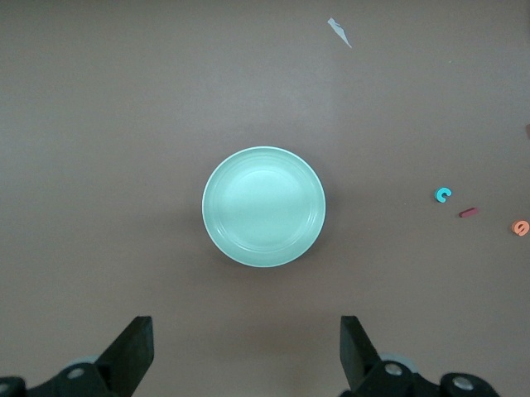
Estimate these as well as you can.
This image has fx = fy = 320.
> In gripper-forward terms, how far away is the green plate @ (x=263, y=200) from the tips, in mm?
377
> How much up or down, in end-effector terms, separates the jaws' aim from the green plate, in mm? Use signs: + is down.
-32
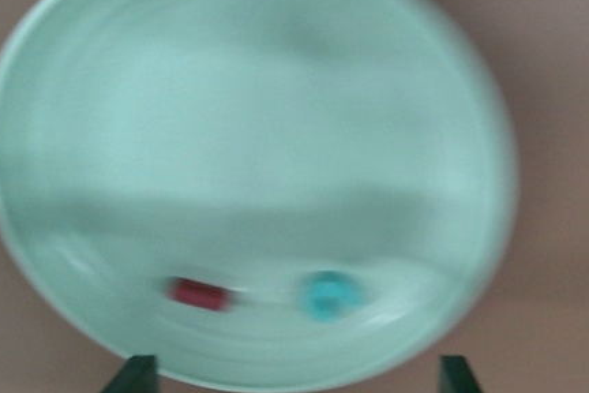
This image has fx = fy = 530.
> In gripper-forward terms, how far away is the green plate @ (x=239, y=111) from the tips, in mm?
57
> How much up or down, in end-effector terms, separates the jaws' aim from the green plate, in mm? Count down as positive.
-82
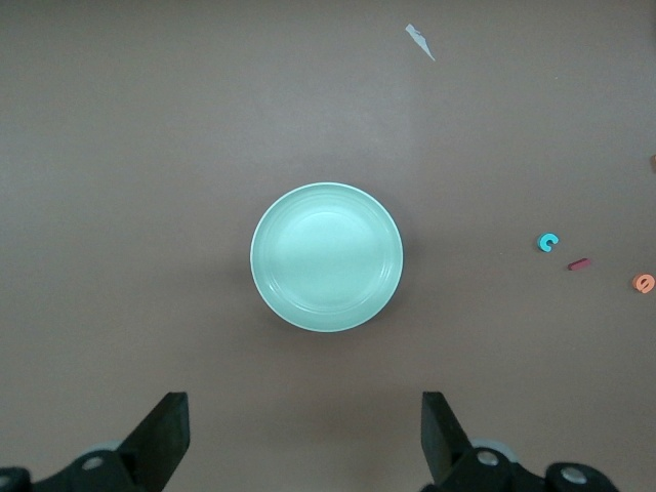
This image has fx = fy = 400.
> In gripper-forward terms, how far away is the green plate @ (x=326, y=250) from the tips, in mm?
379
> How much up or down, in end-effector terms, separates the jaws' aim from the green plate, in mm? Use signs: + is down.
-29
